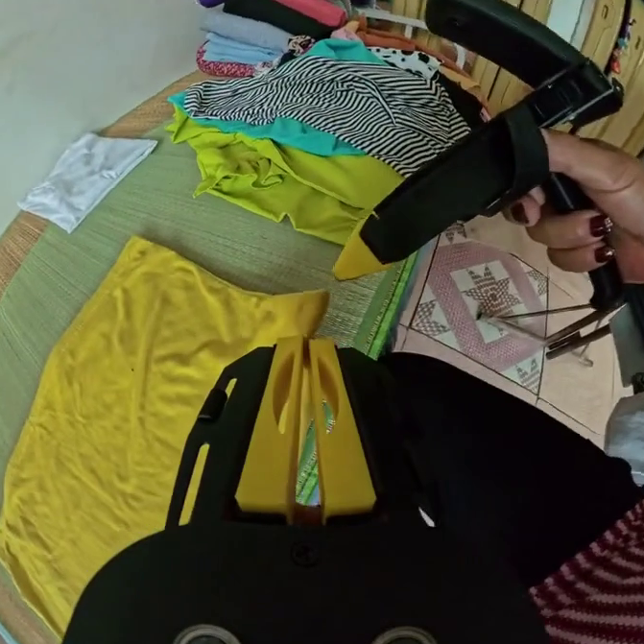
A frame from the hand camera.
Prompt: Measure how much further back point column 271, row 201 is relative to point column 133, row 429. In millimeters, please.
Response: 141 millimeters.

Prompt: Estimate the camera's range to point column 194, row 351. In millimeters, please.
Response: 325 millimeters.

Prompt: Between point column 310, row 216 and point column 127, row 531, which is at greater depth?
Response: Point column 310, row 216.

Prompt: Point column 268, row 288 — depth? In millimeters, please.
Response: 372 millimeters.

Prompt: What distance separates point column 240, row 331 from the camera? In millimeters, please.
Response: 329 millimeters.

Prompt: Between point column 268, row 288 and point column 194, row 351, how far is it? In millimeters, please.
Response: 133 millimeters.

